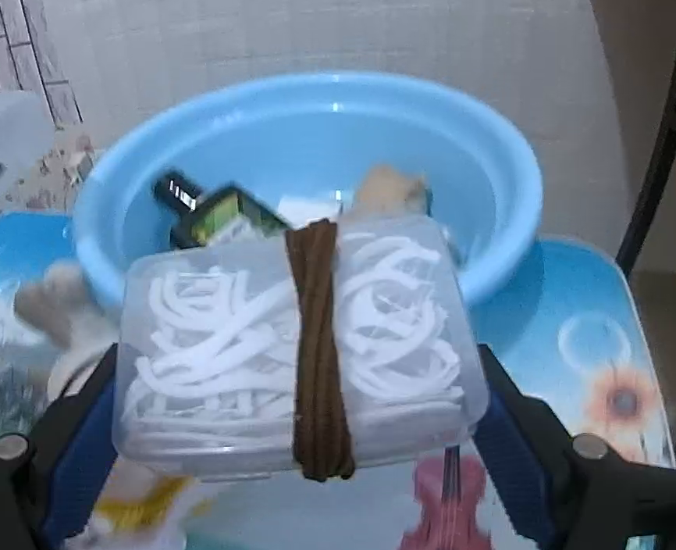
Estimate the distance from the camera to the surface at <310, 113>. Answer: About 34.5 cm
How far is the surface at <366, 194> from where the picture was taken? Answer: About 30.3 cm
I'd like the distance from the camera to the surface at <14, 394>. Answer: About 25.0 cm
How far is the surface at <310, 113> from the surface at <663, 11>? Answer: About 63.6 cm
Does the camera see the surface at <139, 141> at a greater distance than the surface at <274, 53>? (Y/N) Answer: N
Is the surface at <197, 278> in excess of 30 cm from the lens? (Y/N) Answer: N
